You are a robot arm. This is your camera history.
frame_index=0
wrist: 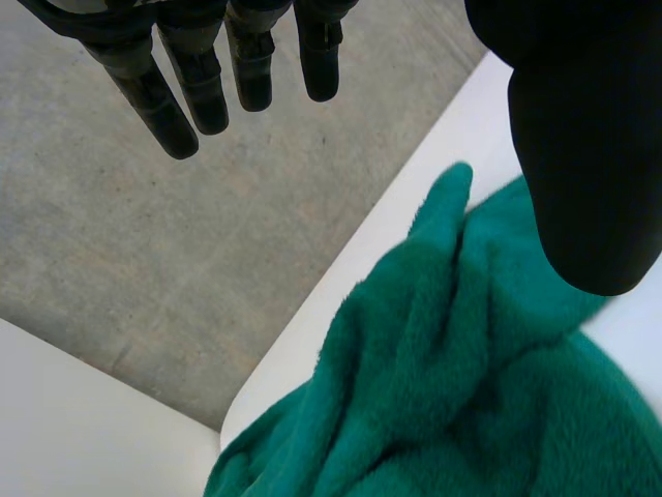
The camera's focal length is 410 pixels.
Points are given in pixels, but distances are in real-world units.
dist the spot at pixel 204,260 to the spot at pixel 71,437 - 8.1 inches
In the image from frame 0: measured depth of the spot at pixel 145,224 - 17.1 inches
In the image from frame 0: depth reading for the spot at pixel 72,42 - 15.5 inches
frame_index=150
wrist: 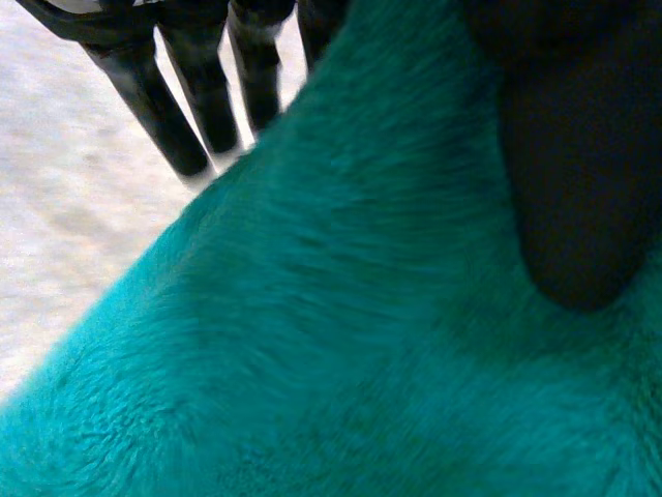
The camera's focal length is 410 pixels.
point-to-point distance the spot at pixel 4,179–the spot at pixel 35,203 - 1.4 inches
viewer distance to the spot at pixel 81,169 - 19.5 inches
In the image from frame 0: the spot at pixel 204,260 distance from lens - 18.1 inches
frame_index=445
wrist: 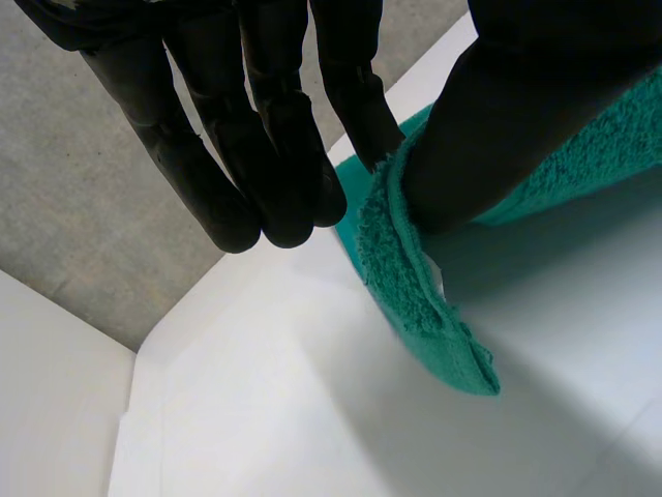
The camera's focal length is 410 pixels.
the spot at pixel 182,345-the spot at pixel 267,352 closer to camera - The spot at pixel 267,352
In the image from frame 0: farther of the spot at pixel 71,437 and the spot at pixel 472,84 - The spot at pixel 472,84
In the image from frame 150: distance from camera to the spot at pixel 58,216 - 18.8 inches
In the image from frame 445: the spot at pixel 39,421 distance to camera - 15.3 inches
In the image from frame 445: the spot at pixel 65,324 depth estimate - 21.1 inches
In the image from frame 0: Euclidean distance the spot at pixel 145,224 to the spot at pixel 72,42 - 7.4 inches
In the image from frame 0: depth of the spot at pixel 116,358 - 17.3 inches
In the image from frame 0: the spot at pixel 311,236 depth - 19.5 inches
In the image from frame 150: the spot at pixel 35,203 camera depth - 18.1 inches
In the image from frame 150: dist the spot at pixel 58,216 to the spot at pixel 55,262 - 2.1 inches
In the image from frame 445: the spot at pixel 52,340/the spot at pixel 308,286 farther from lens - The spot at pixel 52,340
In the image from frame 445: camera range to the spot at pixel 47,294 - 21.8 inches
